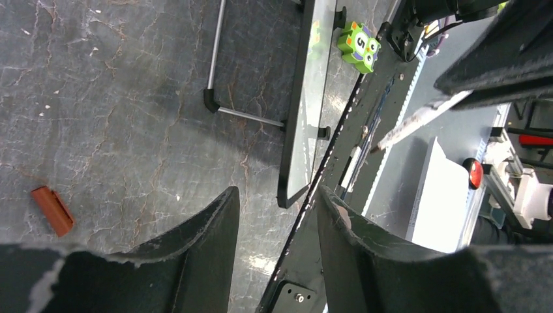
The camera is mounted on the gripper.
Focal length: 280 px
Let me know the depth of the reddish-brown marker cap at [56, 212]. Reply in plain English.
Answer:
8.8 inches, roughly.
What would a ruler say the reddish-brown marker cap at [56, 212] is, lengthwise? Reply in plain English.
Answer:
1.6 inches, roughly.
